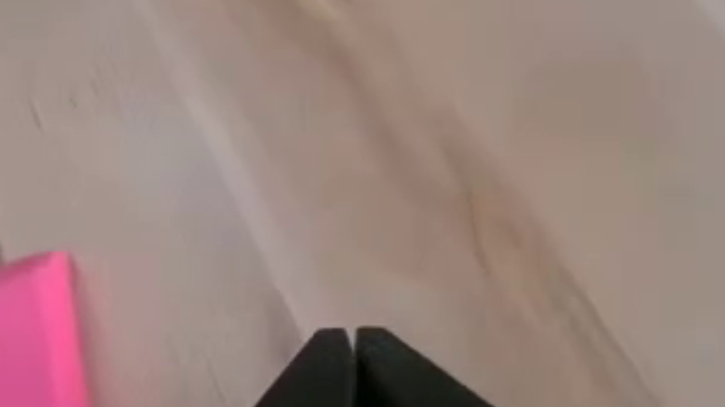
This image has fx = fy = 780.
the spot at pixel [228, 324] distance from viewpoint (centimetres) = 13.5
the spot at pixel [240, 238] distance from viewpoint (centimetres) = 14.1
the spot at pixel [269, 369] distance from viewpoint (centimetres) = 13.1
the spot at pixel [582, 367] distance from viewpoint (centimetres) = 12.7
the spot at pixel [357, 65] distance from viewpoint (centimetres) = 15.1
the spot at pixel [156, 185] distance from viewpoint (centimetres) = 14.6
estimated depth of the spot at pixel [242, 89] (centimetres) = 15.2
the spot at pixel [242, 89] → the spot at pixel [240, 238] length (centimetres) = 3.1
